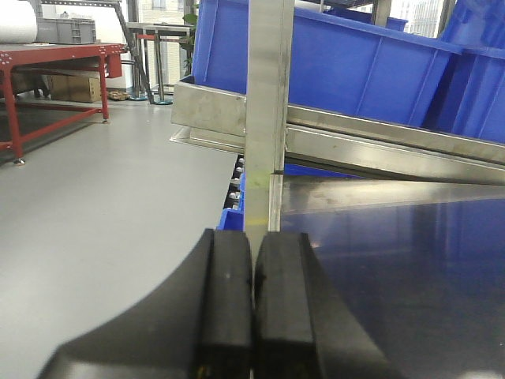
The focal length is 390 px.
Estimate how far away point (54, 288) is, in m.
1.538
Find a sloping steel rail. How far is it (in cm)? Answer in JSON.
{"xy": [379, 138], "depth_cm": 63.4}
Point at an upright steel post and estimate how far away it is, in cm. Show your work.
Pixel: (268, 110)
Endpoints: (246, 130), (285, 132)
Span in the image = sqrt((285 - 246)^2 + (132 - 130)^2) = 39 px
True span: about 6.1 cm
Distance from the camera = focal length * true span / span in the image = 390 * 6.1 / 39 = 61.0 cm
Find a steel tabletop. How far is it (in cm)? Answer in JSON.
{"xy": [394, 261], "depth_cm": 38.1}
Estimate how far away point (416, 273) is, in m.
0.369
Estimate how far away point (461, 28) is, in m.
0.811
